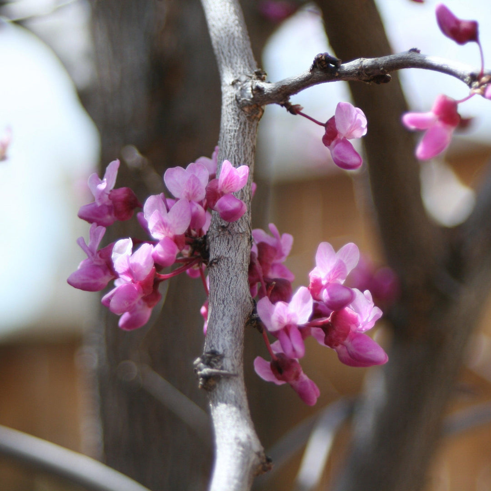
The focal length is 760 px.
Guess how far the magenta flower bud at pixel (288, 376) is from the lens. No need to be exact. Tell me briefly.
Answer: It's about 0.12 m away.
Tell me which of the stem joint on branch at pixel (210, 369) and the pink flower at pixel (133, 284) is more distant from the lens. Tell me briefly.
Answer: It would be the pink flower.
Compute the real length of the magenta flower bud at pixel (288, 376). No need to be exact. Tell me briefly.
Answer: That's around 0.01 m.
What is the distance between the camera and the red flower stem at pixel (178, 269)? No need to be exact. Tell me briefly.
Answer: Maybe 0.12 m.
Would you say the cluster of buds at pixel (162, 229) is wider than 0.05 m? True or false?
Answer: false
